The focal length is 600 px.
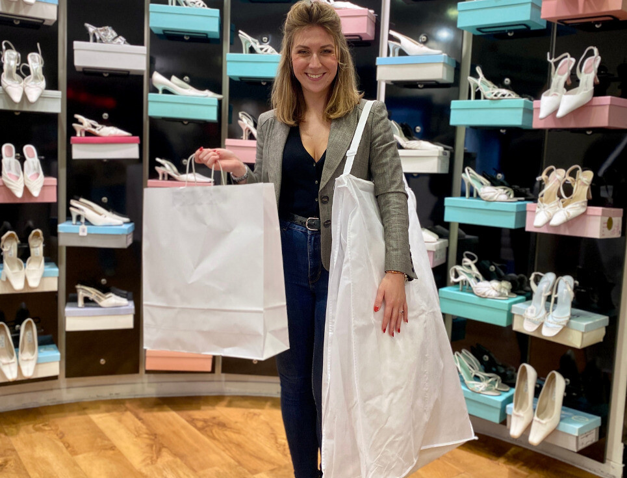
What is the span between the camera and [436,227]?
326 centimetres

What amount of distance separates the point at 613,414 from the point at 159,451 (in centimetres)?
213

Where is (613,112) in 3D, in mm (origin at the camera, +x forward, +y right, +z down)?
(2529, 1259, -529)

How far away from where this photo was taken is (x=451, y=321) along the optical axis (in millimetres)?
3320

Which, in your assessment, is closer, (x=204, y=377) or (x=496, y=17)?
(x=496, y=17)

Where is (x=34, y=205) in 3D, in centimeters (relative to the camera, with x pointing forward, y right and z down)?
(334, -155, -18)

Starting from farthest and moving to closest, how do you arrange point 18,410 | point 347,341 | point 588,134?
point 18,410, point 588,134, point 347,341

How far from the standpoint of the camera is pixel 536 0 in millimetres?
2721

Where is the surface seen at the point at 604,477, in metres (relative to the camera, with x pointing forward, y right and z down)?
(2.78, 1.34, 1.10)

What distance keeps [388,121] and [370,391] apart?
782mm

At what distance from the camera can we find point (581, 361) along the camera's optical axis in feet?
9.42

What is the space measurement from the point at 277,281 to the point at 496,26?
188 cm

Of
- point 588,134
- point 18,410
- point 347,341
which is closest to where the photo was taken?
point 347,341

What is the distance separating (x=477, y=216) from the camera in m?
2.93

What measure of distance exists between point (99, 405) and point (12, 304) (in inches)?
29.3

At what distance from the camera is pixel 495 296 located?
9.55 ft

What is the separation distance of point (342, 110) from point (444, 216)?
4.66 feet

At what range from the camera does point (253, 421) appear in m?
3.25

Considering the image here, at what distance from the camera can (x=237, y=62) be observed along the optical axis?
3.27m

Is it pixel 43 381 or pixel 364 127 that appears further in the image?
pixel 43 381

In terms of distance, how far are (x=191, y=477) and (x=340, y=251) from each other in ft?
4.93

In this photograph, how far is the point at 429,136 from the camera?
3238mm

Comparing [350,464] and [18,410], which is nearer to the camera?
[350,464]
